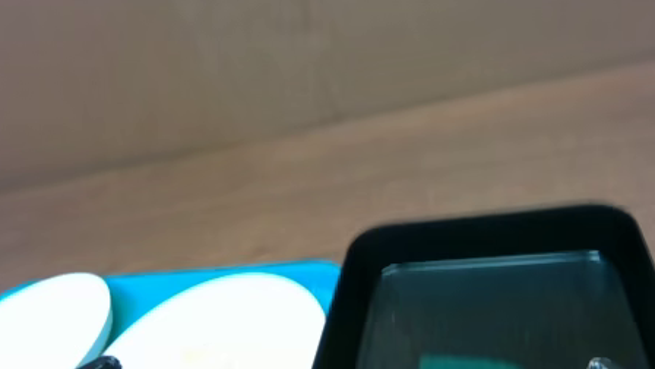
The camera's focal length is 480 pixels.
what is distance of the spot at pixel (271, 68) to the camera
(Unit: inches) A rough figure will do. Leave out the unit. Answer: 25
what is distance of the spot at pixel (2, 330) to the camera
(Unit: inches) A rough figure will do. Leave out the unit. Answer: 18
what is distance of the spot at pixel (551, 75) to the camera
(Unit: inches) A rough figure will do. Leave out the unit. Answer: 22
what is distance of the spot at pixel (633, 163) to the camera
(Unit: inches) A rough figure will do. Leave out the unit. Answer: 15
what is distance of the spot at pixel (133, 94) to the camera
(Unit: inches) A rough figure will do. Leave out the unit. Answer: 27
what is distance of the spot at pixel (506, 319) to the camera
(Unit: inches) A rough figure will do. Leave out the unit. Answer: 11
